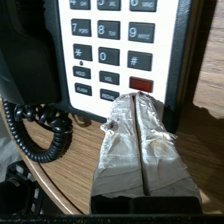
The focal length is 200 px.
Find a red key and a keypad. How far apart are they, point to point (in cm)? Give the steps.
Red key: at (141, 84), depth ≈ 11.9 cm
Keypad: at (112, 52), depth ≈ 11.9 cm
Gap in the image plane ≈ 2.6 cm
Depth gap = 11.9 - 11.9 = 0.0 cm
Total distance = sqrt(gap in the image plane^2 + depth gap^2) = sqrt(2.6^2 + 0.0^2) = 2.6 cm
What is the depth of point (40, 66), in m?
0.141
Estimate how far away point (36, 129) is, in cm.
24.5
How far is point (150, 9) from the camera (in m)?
0.098
